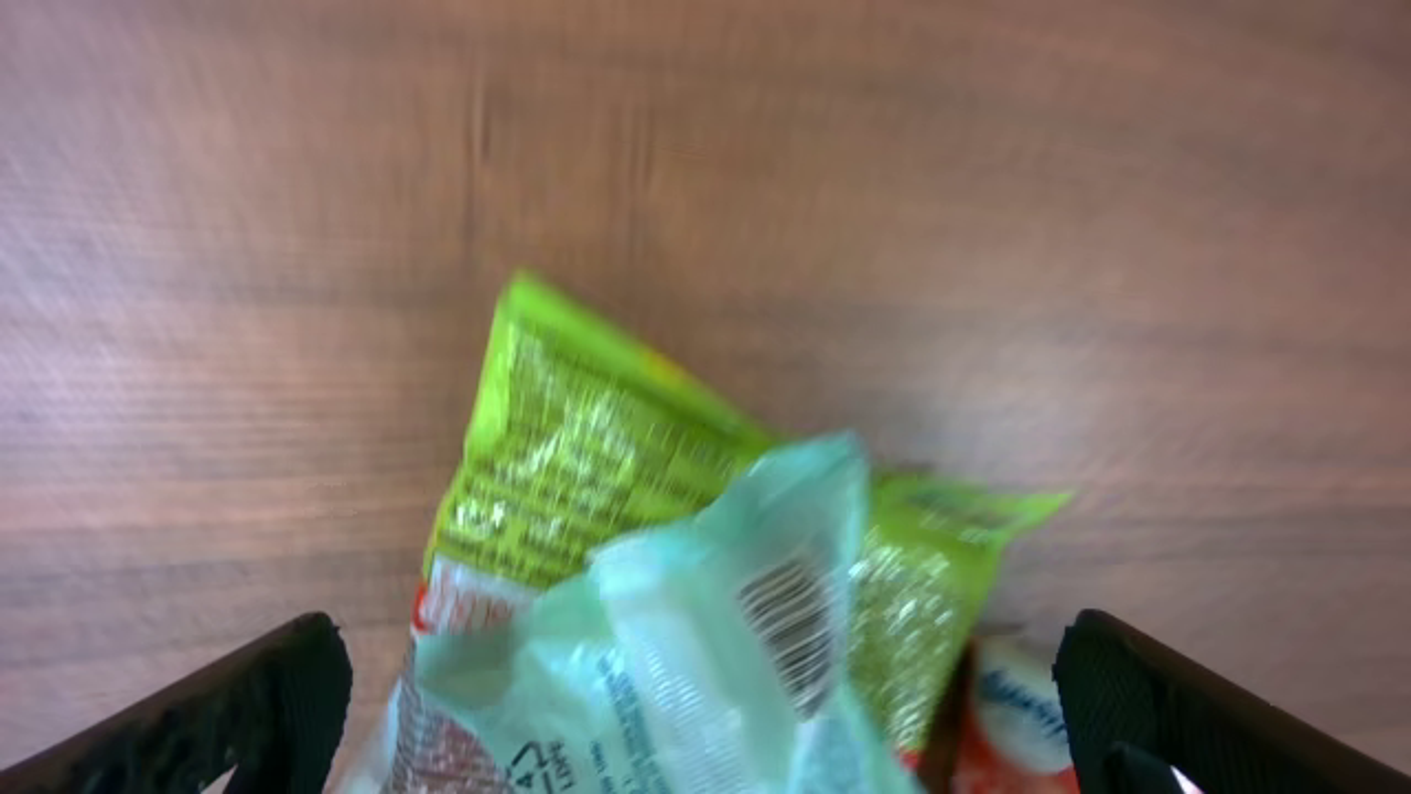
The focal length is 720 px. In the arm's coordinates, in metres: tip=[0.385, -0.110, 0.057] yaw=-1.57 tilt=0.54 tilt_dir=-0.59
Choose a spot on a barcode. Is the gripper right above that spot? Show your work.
Barcode: pixel (785, 598)
Going straight down, the gripper lands at: (651, 597)
Offset right in the image ~ 0.023 m
Offset up in the image ~ -0.001 m
Image right, in the arm's axes = (cos(yaw), sin(yaw)) = (cos(-1.57), sin(-1.57)) = (0.001, -1.000)
Image up, in the arm's axes = (-sin(yaw), cos(yaw)) = (1.000, 0.001)
Move = offset right * image right + offset up * image up = 0.023 * (0.001, -1.000) + (-0.001) * (1.000, 0.001) = (-0.001, -0.023) m
New position = tip + move = (0.385, -0.110) + (-0.001, -0.023) = (0.384, -0.133) m
Length of the move = sqrt((-0.001)**2 + (-0.023)**2) = 0.023 m
Lined up (within 0.02 m)? 0.023 >= 0.02, so no
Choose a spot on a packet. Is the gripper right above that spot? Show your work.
Packet: pixel (658, 684)
Going straight down, the gripper lands at: (651, 597)
Offset right in the image ~ 0.001 m
Offset up in the image ~ -0.015 m
Image right, in the arm's axes = (cos(yaw), sin(yaw)) = (cos(-1.57), sin(-1.57)) = (0.001, -1.000)
Image up, in the arm's axes = (-sin(yaw), cos(yaw)) = (1.000, 0.001)
Move = offset right * image right + offset up * image up = 0.001 * (0.001, -1.000) + (-0.015) * (1.000, 0.001) = (-0.015, -0.001) m
New position = tip + move = (0.385, -0.110) + (-0.015, -0.001) = (0.370, -0.111) m
Length of the move = sqrt((-0.015)**2 + (-0.001)**2) = 0.015 m
Lined up (within 0.02 m)? 0.015 < 0.02, so yes
